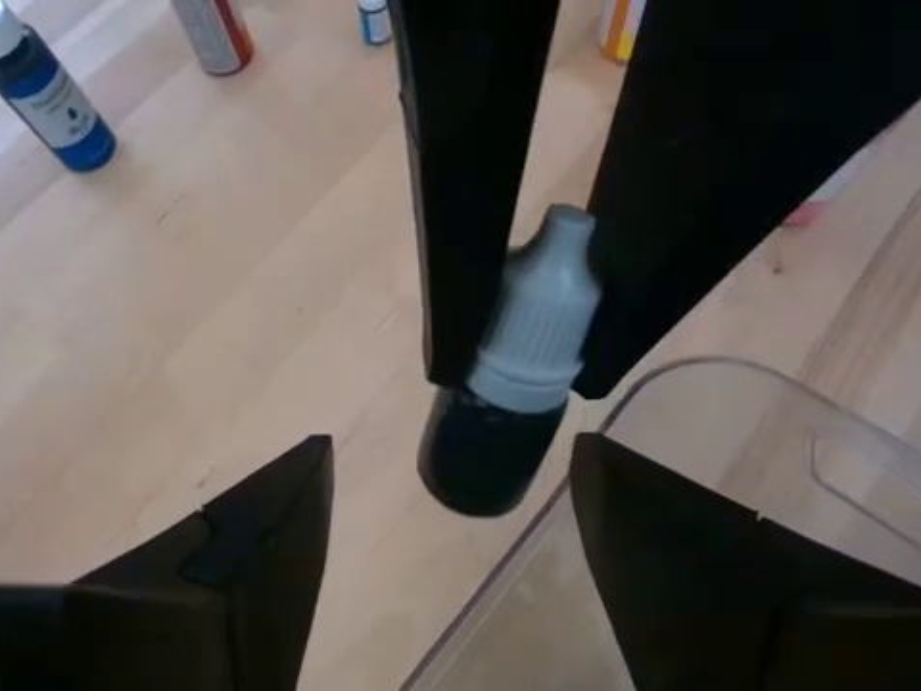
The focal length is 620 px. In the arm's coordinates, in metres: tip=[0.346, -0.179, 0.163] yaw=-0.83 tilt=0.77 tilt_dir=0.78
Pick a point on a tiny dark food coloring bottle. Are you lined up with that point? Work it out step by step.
Tiny dark food coloring bottle: at (486, 452)
Going straight down, the gripper lands at: (433, 460)
Gap right in the picture ≈ 0.006 m
Gap up in the picture ≈ -0.005 m
Picture right, in the arm's axes = (cos(yaw), sin(yaw)) = (cos(-0.83), sin(-0.83)) = (0.675, -0.738)
Picture up, in the arm's axes = (-sin(yaw), cos(yaw)) = (0.738, 0.675)
Move = gap right * picture right + gap up * picture up = 0.006 * (0.675, -0.738) + (-0.005) * (0.738, 0.675) = (0.000, -0.008) m
Target = tip + move = (0.346, -0.179) + (0.000, -0.008) = (0.346, -0.187) m
Distance to move = sqrt(0.000^2 + (-0.008)^2) = 0.008 m
Lined up (within 0.02 m)? 0.008 < 0.02, so yes
